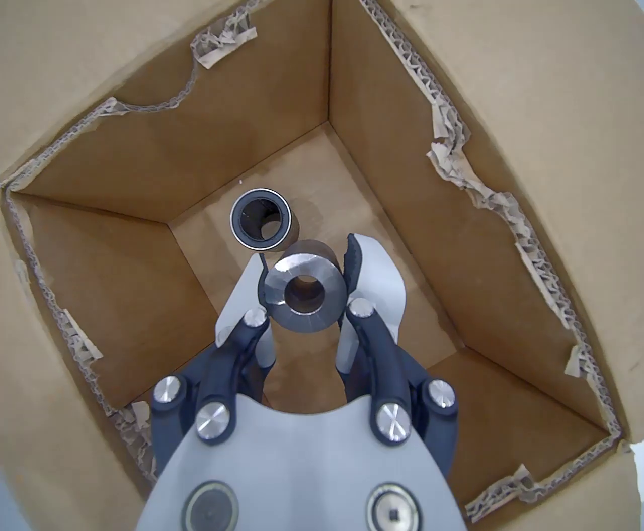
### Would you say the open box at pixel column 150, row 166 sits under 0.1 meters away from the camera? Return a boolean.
false

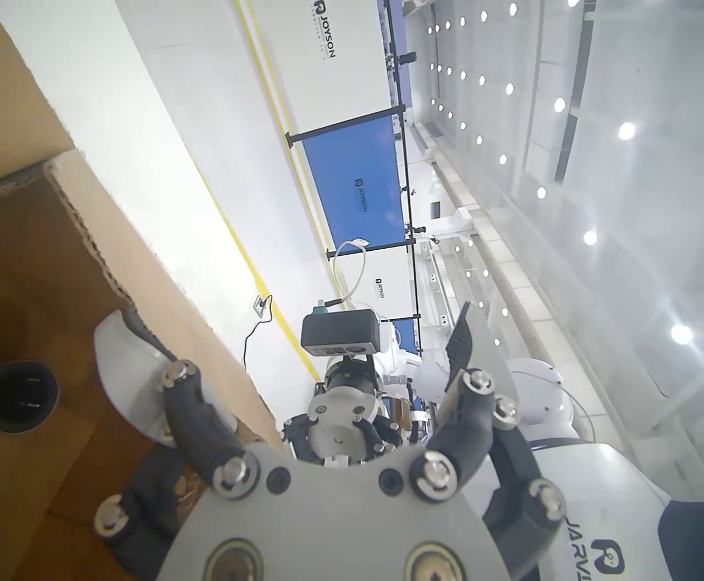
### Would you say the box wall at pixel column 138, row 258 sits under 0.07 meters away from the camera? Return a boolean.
false

